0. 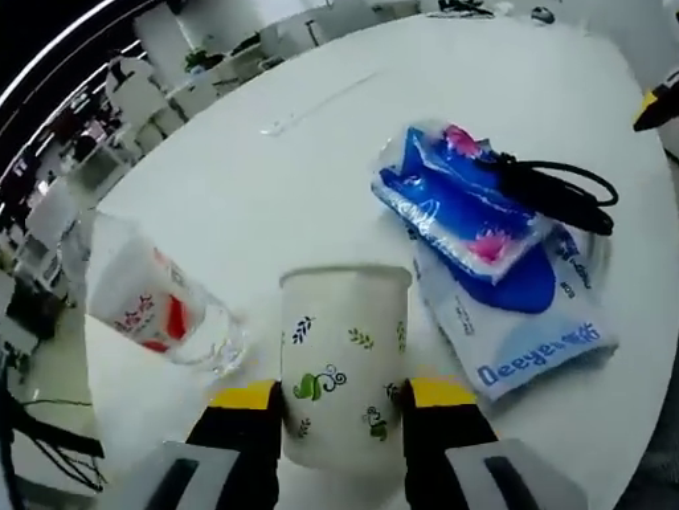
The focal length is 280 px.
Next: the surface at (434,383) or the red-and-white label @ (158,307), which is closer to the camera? That's the surface at (434,383).
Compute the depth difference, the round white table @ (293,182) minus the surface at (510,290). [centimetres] Around 16.2 centimetres, I think.
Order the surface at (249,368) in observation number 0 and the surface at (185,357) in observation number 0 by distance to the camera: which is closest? I'd say the surface at (185,357) in observation number 0.
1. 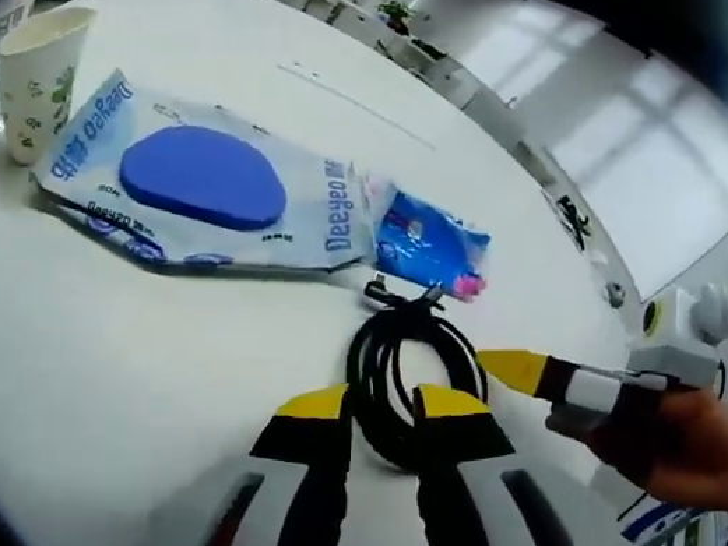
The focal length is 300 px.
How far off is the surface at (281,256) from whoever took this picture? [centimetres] Maybe 16.1 centimetres.
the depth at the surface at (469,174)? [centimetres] The camera is 49.8 centimetres from the surface at (469,174).
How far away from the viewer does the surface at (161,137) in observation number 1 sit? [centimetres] Depth: 14.1 centimetres.
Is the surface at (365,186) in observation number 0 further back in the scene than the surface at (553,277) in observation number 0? Yes
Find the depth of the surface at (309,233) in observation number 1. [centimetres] Estimated at 18.1 centimetres.
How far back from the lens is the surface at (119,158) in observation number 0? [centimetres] The camera is 160.6 centimetres from the surface at (119,158) in observation number 0.
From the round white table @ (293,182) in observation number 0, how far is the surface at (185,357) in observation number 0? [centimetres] My estimate is 22.8 centimetres.
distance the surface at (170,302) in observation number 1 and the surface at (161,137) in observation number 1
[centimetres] 10.8 centimetres or so.
